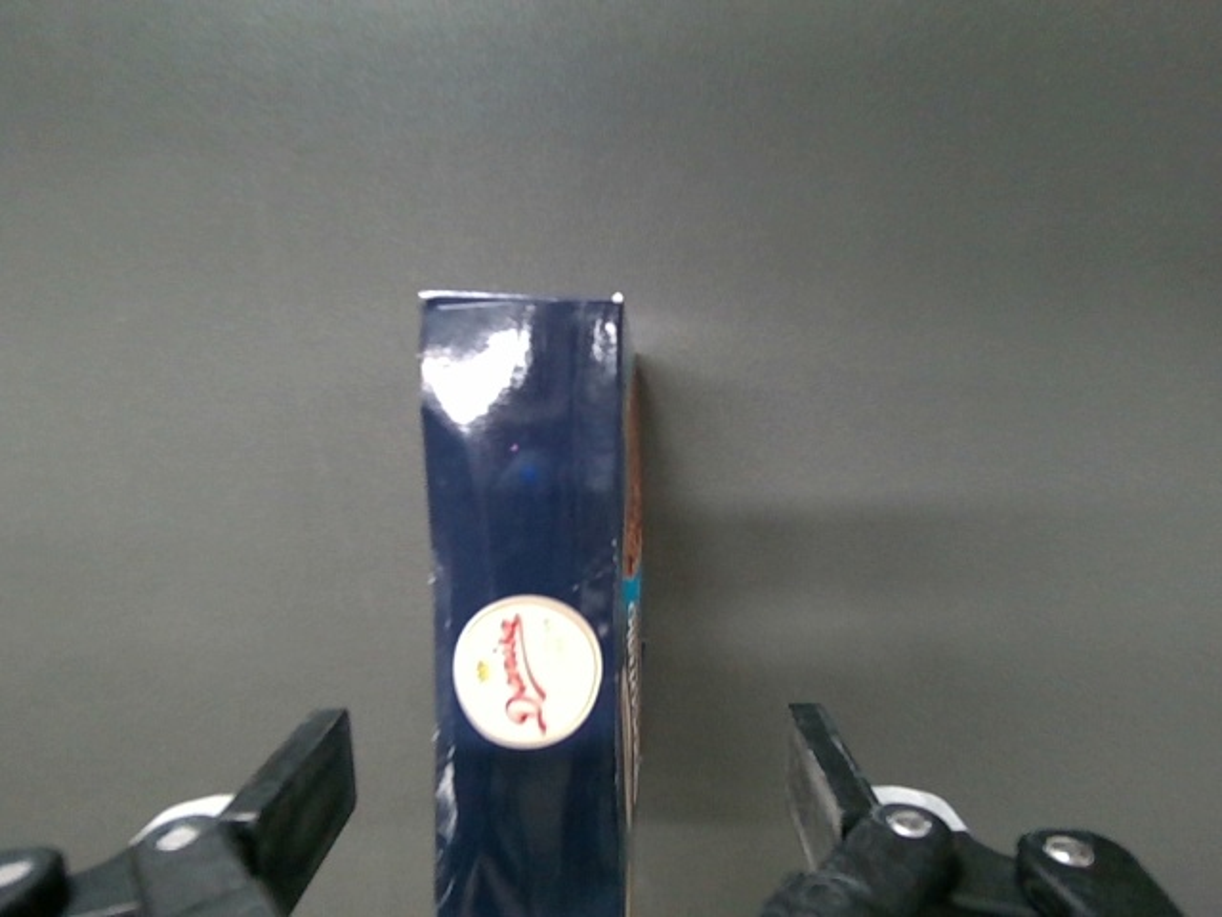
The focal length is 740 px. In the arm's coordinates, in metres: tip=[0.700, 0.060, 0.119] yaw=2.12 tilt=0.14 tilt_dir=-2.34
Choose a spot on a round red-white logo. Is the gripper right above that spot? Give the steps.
Round red-white logo: pixel (531, 669)
Going straight down, the gripper lands at: (561, 705)
Error right in the picture ≈ -0.004 m
Error up in the picture ≈ 0.012 m
Picture right, in the arm's axes = (cos(yaw), sin(yaw)) = (cos(2.12), sin(2.12)) = (-0.522, 0.853)
Picture up, in the arm's axes = (-sin(yaw), cos(yaw)) = (-0.853, -0.522)
Move = error right * picture right + error up * picture up = -0.004 * (-0.522, 0.853) + 0.012 * (-0.853, -0.522) = (-0.008, -0.010) m
New position = tip + move = (0.700, 0.060) + (-0.008, -0.010) = (0.692, 0.050) m
Distance to move = sqrt((-0.008)^2 + (-0.010)^2) = 0.013 m
Lined up (within 0.02 m)? 0.013 < 0.02, so yes
